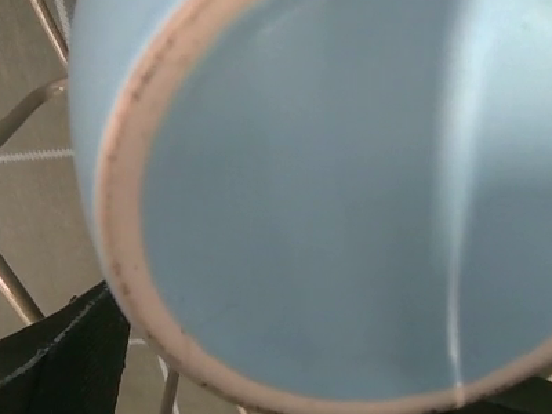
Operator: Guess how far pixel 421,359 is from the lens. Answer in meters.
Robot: 0.071m
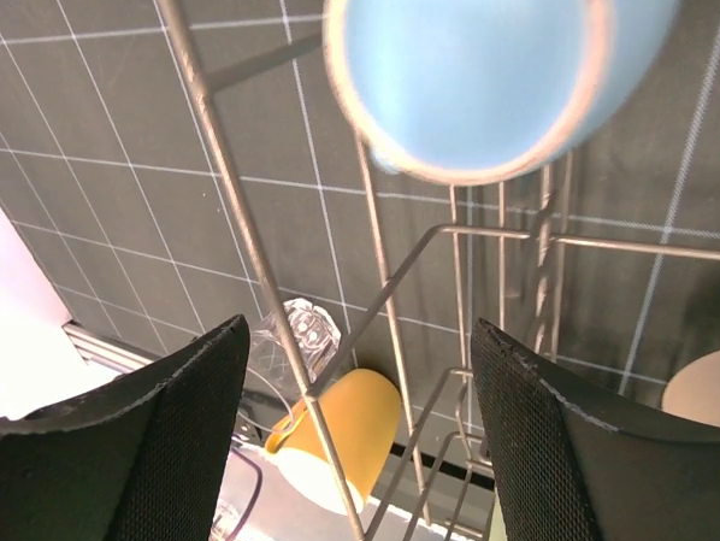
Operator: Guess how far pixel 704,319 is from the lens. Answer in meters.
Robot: 0.253m
